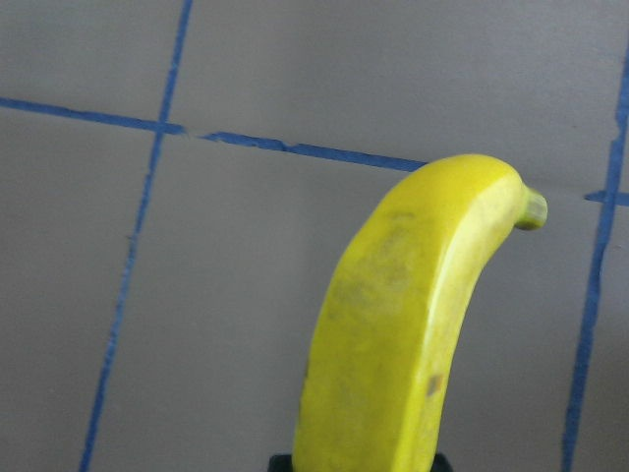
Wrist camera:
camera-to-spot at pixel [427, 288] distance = 0.112 meters
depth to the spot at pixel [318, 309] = 0.393 meters
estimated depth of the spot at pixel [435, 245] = 0.116 meters
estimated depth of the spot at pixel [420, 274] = 0.113 meters
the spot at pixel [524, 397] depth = 0.351 meters
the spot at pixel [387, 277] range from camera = 0.115 meters
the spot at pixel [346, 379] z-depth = 0.112 meters
